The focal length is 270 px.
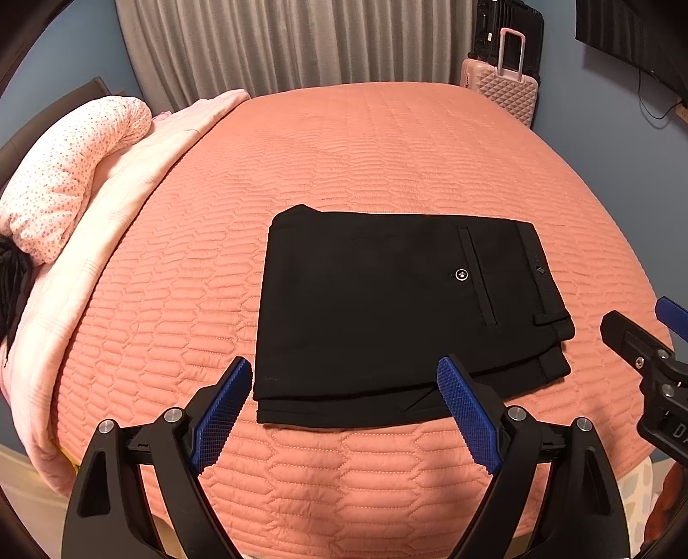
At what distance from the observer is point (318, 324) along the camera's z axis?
0.994ft

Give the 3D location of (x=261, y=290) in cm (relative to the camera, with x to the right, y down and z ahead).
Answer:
(-11.4, 0.1, 34.5)

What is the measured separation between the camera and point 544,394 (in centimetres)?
23.7

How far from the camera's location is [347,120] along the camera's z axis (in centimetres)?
69.1

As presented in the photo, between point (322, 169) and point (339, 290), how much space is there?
339mm

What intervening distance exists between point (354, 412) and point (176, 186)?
2.404 feet

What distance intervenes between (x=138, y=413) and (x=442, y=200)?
62.4 cm

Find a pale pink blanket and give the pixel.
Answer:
[128,181]

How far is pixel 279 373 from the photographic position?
274 millimetres

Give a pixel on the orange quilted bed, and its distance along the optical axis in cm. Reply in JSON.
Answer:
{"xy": [387, 150], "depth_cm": 56.2}

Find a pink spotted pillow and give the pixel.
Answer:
(69,171)

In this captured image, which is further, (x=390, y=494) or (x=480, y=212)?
(x=480, y=212)

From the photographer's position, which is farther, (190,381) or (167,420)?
(190,381)

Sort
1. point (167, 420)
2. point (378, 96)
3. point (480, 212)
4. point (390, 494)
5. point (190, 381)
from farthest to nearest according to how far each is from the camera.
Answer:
point (378, 96)
point (480, 212)
point (190, 381)
point (390, 494)
point (167, 420)

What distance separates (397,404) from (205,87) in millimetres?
2106

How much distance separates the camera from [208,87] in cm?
126.0

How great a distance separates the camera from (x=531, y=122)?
1.05 m

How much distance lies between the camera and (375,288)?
32.1 centimetres

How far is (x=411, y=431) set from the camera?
24.5 cm

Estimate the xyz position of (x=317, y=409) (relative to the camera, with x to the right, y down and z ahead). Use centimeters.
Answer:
(-2.9, 12.4, 25.5)
